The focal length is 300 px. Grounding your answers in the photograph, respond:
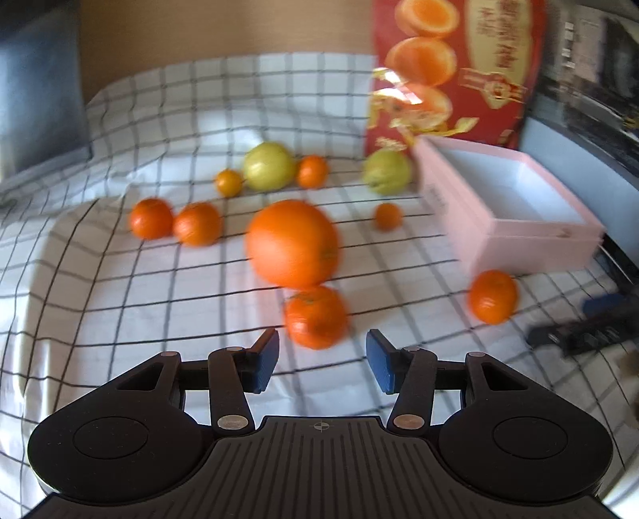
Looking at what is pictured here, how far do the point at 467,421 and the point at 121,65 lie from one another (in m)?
0.518

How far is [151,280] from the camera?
244 millimetres

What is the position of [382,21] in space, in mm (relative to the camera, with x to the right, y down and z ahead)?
(82, -312, 285)

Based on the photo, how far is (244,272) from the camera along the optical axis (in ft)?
0.839

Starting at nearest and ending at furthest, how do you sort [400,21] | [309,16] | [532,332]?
[532,332] → [400,21] → [309,16]

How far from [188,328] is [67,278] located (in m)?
0.155

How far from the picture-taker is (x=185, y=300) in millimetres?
230

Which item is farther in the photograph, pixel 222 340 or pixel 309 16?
pixel 309 16

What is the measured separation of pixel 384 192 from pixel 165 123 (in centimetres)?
30.3

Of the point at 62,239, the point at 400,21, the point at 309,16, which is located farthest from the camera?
the point at 309,16

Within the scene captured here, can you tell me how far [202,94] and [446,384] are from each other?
0.453 m

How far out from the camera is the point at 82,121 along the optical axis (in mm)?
225

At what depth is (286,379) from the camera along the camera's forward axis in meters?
0.185

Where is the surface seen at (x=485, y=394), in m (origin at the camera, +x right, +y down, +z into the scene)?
(0.045, 0.035, 0.066)

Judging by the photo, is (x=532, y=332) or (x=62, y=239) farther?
(x=62, y=239)

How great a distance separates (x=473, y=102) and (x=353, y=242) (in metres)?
0.270

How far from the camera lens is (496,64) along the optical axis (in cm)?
28.6

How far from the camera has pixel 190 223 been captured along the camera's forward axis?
25.5 cm

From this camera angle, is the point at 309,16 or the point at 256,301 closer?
the point at 256,301

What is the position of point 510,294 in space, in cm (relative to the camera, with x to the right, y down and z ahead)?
(14.7, 2.3, 19.7)

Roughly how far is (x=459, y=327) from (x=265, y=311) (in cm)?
15.4

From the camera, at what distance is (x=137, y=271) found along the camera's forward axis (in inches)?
9.87

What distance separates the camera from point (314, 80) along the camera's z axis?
15.08 inches
